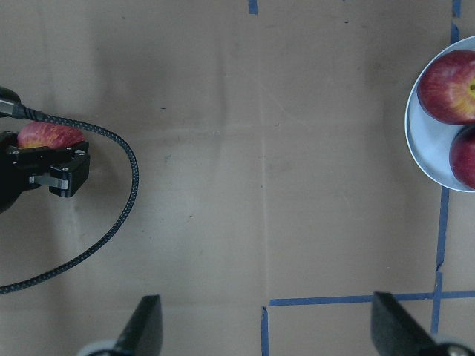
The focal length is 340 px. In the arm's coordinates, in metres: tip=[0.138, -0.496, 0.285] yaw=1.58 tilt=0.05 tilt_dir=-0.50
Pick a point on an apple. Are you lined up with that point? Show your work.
Apple: at (446, 88)
Spot straight below the gripper: (254, 193)
Offset right in the image ≈ 0.194 m
Offset up in the image ≈ 0.119 m
Image right, in the arm's axes = (cos(yaw), sin(yaw)) = (cos(1.58), sin(1.58)) = (-0.009, 1.000)
Image up, in the arm's axes = (-sin(yaw), cos(yaw)) = (-1.000, -0.009)
Move = offset right × image right + offset up × image up = 0.194 × (-0.009, 1.000) + 0.119 × (-1.000, -0.009) = (-0.121, 0.193) m
Target = tip + move = (0.138, -0.496) + (-0.121, 0.193) = (0.017, -0.303) m
Length of the move = √((-0.121)² + 0.193²) = 0.228 m
Lined up (within 0.02 m)? 0.228 ≥ 0.02, so no
